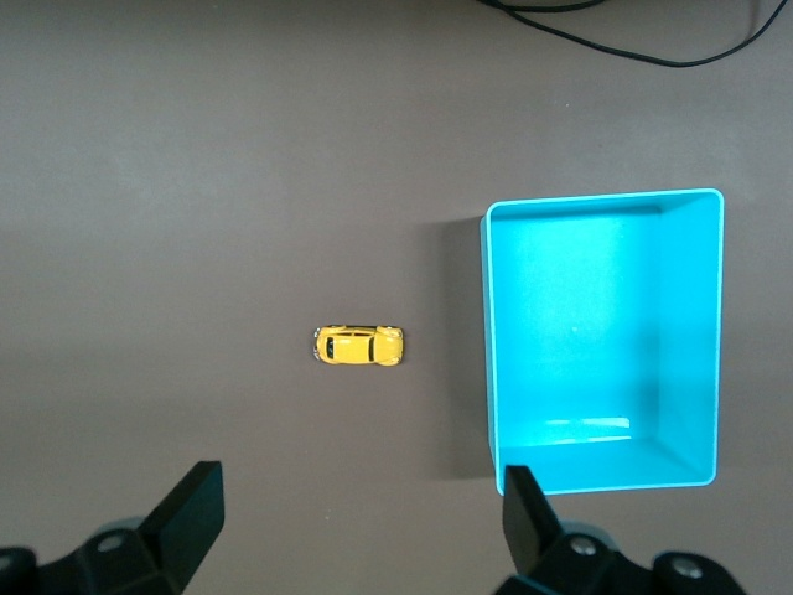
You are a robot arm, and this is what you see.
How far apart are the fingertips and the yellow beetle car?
Roughly 40.8 cm.

